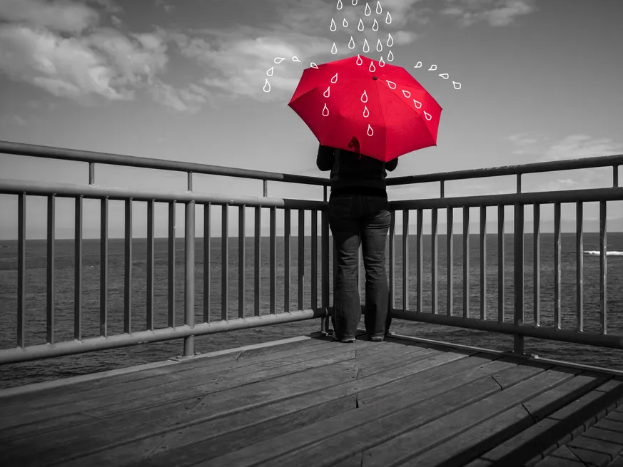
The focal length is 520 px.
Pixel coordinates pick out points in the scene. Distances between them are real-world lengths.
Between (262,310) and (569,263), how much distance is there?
27350 millimetres

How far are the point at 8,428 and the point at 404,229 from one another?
2.96m

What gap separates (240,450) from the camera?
6.99 ft

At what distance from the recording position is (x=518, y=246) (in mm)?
3606

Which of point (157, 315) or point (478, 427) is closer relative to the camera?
point (478, 427)

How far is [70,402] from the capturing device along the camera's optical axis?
283 centimetres

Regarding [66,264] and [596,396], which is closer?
[596,396]

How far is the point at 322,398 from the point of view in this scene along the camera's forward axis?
2.77 m

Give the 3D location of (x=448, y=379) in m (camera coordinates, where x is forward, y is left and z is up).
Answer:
(3.06, -0.82, -0.87)

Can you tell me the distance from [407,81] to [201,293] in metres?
18.2

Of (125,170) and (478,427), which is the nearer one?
(478,427)

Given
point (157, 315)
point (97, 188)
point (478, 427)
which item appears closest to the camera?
point (478, 427)

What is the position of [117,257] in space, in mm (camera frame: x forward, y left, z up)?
(56224, 19731, -2329)

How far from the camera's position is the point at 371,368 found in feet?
11.1

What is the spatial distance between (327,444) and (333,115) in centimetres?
231

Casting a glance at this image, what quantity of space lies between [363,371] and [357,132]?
63.9 inches

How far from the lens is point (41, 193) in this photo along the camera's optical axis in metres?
3.19

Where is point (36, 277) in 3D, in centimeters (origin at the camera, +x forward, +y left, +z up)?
(2218, 1085, -172)

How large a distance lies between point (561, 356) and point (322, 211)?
536 centimetres

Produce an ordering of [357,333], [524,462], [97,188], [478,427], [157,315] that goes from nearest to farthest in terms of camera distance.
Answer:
[524,462]
[478,427]
[97,188]
[357,333]
[157,315]

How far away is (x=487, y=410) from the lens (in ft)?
8.20

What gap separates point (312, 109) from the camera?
150 inches

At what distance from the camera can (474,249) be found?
178ft
